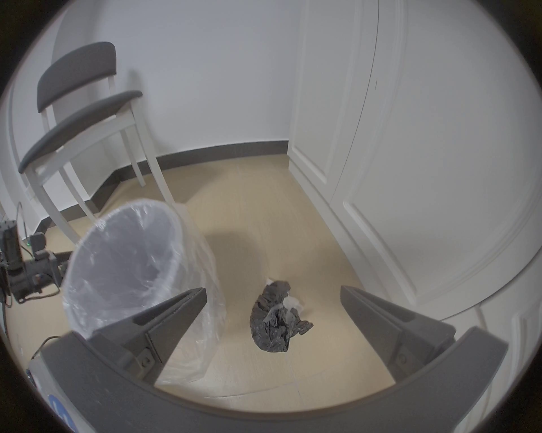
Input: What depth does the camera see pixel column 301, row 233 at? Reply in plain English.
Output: The scene depth at pixel column 301, row 233 is 478 mm.
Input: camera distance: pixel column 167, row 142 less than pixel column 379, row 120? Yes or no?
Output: no
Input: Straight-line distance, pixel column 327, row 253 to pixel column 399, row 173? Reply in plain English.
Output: In the real scene, pixel column 327, row 253 and pixel column 399, row 173 are separated by 298 mm, point to point.
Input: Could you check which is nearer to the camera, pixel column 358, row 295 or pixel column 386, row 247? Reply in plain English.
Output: Measured from the camera, the closer of pixel column 358, row 295 and pixel column 386, row 247 is pixel column 358, row 295.
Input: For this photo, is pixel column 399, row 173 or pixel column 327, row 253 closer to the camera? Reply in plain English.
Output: Of pixel column 327, row 253 and pixel column 399, row 173, the one nearer the lens is pixel column 399, row 173.
